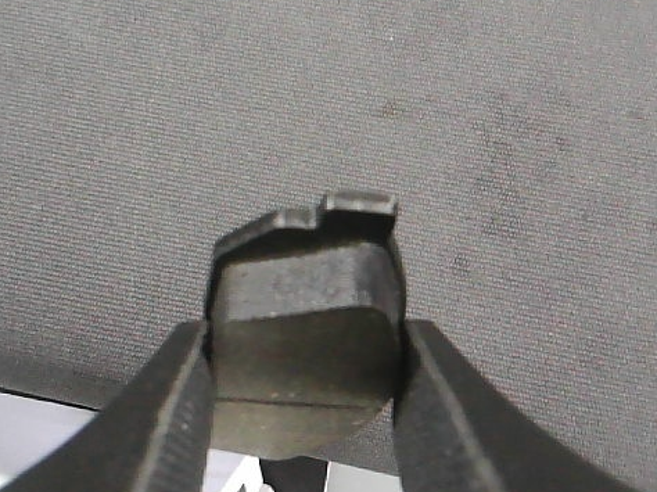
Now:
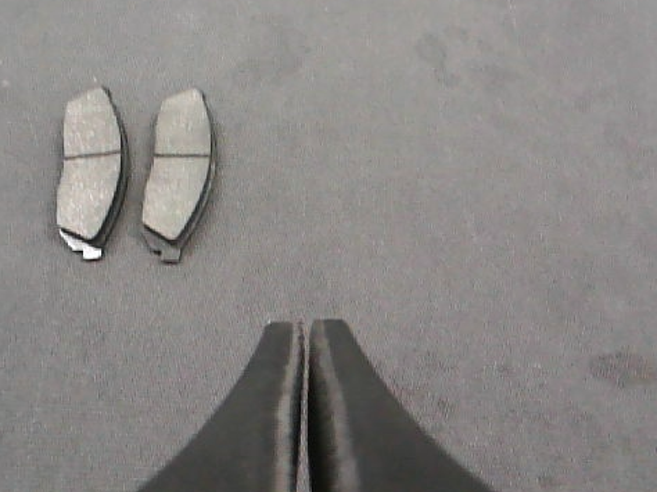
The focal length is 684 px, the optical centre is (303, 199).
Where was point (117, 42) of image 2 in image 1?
out of view
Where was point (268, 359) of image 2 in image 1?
on the gripper
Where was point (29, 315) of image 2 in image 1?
out of view
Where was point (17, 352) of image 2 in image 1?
[137, 34]
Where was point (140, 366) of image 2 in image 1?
[257, 64]
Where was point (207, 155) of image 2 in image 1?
out of view
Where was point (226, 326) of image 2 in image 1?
[346, 36]
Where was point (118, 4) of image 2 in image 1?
out of view
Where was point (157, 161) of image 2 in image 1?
out of view
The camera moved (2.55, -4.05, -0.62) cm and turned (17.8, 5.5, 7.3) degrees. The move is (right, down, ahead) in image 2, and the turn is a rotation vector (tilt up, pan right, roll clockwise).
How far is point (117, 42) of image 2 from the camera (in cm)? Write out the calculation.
In image 1: out of view, so can't triangulate
Estimated depth: about 45.5 cm
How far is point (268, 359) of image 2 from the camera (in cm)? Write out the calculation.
In image 1: it moves with the camera, so can't triangulate
Estimated depth: about 10.0 cm
